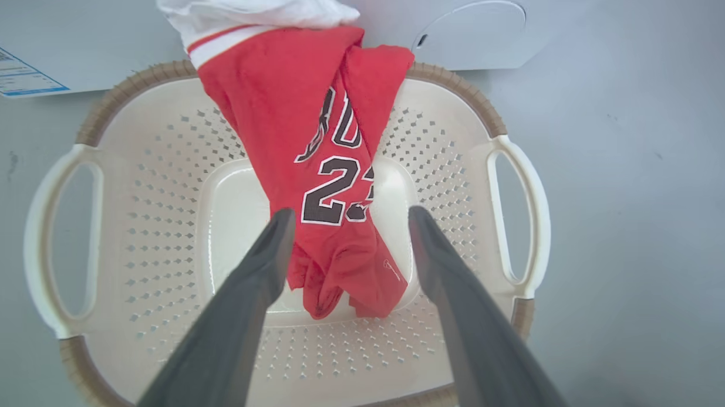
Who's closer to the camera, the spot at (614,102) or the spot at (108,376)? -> spot at (108,376)
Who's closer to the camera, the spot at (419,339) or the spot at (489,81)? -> spot at (419,339)
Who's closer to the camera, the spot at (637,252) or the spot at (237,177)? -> spot at (237,177)
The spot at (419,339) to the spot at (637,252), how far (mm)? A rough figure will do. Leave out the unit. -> 367
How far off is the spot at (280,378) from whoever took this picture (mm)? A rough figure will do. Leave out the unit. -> 217
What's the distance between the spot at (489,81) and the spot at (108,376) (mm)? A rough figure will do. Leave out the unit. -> 493
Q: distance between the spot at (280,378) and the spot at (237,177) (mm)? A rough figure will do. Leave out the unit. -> 217
